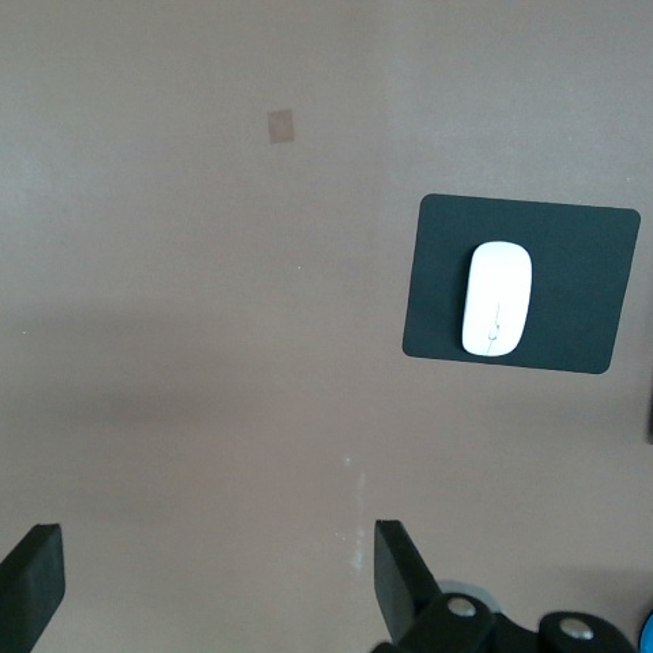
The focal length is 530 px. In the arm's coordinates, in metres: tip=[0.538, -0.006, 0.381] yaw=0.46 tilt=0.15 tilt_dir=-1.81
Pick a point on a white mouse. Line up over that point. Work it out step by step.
White mouse: at (499, 278)
Spot straight below the gripper: (281, 316)
Gap right in the image ≈ 0.207 m
Gap up in the image ≈ 0.040 m
Image right, in the arm's axes = (cos(yaw), sin(yaw)) = (cos(0.46), sin(0.46)) = (0.896, 0.444)
Image up, in the arm's axes = (-sin(yaw), cos(yaw)) = (-0.444, 0.896)
Move = gap right · image right + gap up · image up = 0.207 · (0.896, 0.444) + 0.040 · (-0.444, 0.896) = (0.168, 0.128) m
New position = tip + move = (0.538, -0.006) + (0.168, 0.128) = (0.706, 0.122) m
Distance to move = √(0.168² + 0.128²) = 0.211 m
Lined up before the move (within 0.02 m)? 0.211 ≥ 0.02, so no
